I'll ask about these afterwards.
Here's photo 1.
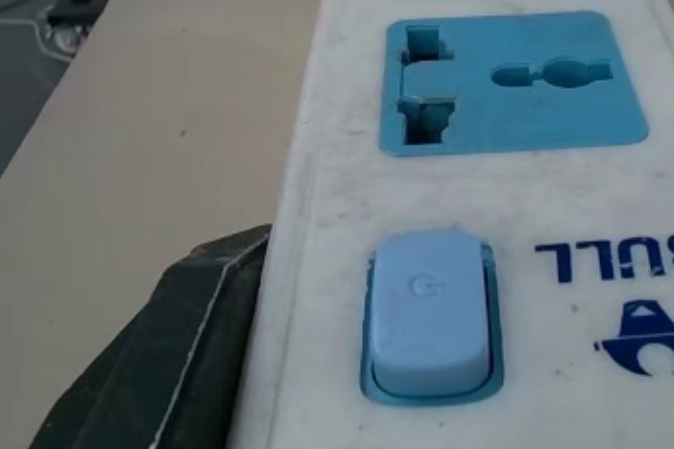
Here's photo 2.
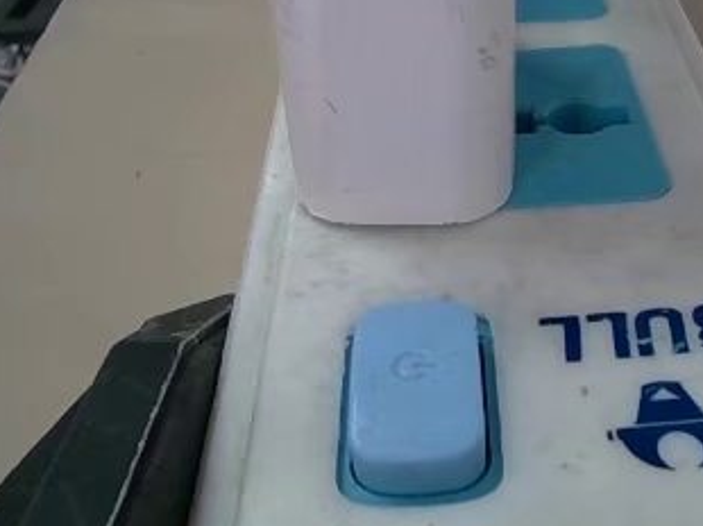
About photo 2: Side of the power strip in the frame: right.
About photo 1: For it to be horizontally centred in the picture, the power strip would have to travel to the left.
